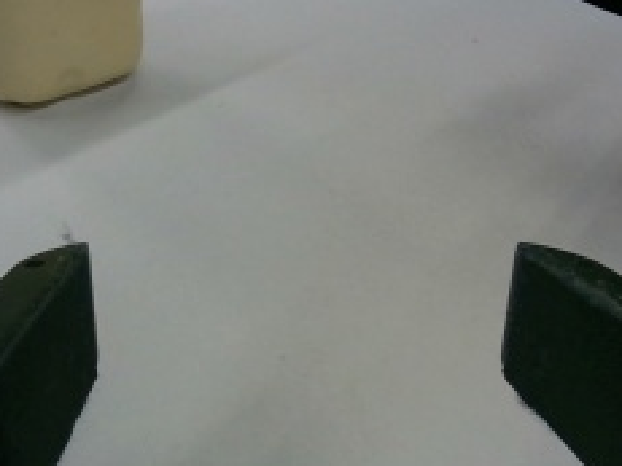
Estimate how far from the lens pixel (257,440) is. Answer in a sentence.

It's 17.4 centimeters away.

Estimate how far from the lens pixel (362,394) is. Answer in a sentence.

It's 19.5 centimeters away.

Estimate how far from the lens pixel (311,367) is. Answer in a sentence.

It's 19.7 centimeters away.

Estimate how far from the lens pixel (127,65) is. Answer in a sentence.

It's 28.1 centimeters away.

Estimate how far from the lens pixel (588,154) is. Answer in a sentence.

It's 33.7 centimeters away.

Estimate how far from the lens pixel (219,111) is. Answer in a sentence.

It's 29.3 centimeters away.

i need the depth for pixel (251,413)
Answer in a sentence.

The camera is 18.0 centimeters from pixel (251,413).

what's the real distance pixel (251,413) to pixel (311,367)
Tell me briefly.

approx 2.7 centimeters

